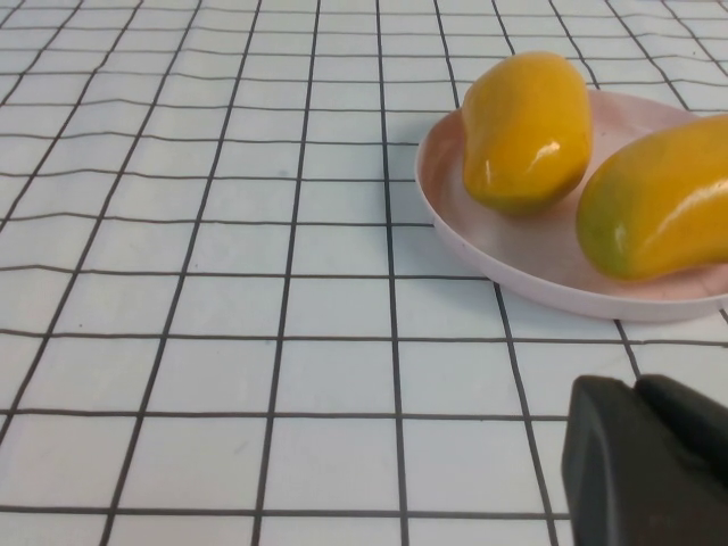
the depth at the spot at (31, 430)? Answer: approx. 24.8 centimetres
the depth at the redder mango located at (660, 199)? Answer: approx. 26.3 centimetres
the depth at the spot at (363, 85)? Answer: approx. 45.1 centimetres
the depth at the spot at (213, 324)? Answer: approx. 28.8 centimetres
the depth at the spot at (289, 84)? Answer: approx. 45.2 centimetres
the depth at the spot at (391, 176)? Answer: approx. 37.2 centimetres
